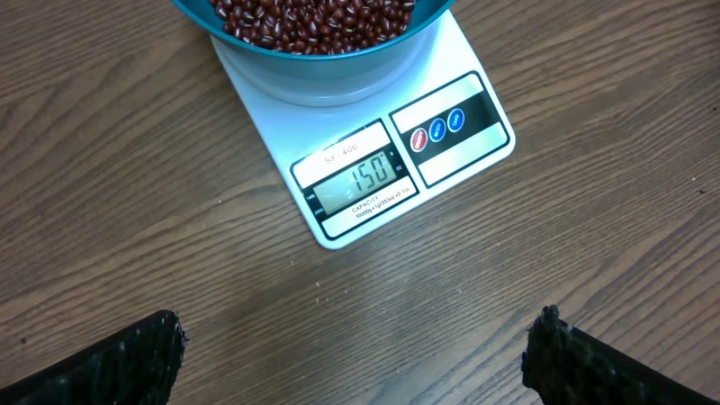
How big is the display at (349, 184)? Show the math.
Physical span ≈ 5.1 cm
Edge pixels: (320, 200), (390, 164)
Apparent span = √((390 − 320)² + (200 − 164)²) = 79 px
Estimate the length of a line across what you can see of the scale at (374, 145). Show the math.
Physical span ≈ 14.9 cm
Edge pixels: (268, 148), (466, 42)
Apparent span = √((466 − 268)² + (148 − 42)²) = 225 px
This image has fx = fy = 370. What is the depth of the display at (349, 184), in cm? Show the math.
Depth = focal length × physical span ÷ apparent span = 370 × 5.1 ÷ 79 = 23.9 cm
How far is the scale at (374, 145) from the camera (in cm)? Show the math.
Depth = focal length × physical span ÷ apparent span = 370 × 14.9 ÷ 225 = 24.5 cm
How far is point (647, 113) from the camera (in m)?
0.271
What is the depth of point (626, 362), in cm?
6.7
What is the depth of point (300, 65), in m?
0.167
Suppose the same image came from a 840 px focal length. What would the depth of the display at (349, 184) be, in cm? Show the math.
Depth = focal length × physical span ÷ apparent span = 840 × 5.1 ÷ 79 = 54.2 cm
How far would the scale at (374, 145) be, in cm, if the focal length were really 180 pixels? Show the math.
Depth = focal length × physical span ÷ apparent span = 180 × 14.9 ÷ 225 = 11.9 cm
